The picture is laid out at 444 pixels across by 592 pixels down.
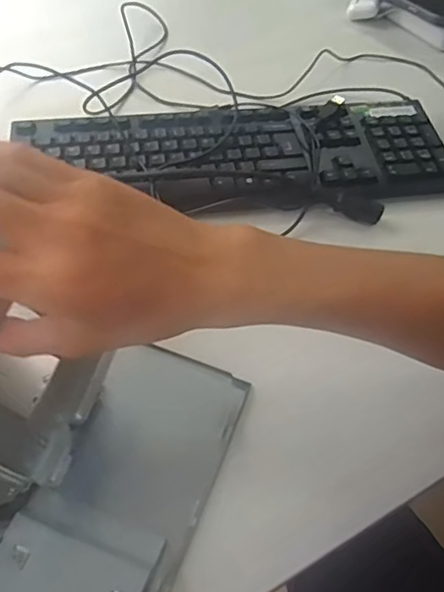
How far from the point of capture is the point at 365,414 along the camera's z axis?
41.2 cm

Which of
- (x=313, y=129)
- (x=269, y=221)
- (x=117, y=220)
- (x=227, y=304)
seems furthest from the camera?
(x=313, y=129)

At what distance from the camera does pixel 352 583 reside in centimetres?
59.3

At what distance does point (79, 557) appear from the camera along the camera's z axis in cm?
34.1

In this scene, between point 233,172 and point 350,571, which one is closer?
point 233,172

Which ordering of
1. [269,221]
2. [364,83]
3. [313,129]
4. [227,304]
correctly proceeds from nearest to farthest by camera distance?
[227,304]
[269,221]
[313,129]
[364,83]

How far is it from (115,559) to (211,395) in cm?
13.3

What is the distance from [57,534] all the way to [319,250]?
23.3cm

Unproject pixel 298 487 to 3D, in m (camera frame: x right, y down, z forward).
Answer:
(0.054, 0.135, 0.401)

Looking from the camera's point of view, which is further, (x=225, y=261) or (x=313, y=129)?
(x=313, y=129)

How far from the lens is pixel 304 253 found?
0.30 meters

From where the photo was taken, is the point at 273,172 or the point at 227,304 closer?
the point at 227,304

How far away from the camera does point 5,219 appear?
22.9 centimetres

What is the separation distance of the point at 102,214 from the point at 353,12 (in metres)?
0.68

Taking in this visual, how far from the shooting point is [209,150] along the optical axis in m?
0.55

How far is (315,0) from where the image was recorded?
0.81m

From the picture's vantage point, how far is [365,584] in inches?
23.20

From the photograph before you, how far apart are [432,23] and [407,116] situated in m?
0.21

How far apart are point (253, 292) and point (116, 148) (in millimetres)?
330

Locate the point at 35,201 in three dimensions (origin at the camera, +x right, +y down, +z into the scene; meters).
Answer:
(-0.079, -0.040, 0.237)

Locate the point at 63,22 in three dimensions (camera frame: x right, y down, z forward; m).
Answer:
(-0.242, -0.417, 0.841)

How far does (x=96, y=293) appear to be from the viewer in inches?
9.63

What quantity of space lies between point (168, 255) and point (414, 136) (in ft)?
1.37
